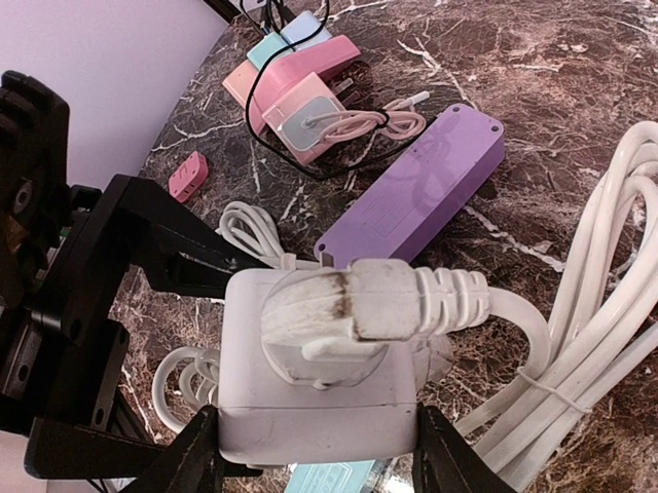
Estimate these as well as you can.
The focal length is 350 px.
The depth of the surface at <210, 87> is 55.2 centimeters.
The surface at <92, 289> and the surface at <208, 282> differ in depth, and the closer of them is the surface at <92, 289>.
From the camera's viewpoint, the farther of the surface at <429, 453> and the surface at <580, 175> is the surface at <580, 175>.
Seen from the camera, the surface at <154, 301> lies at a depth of 42.2 centimeters.
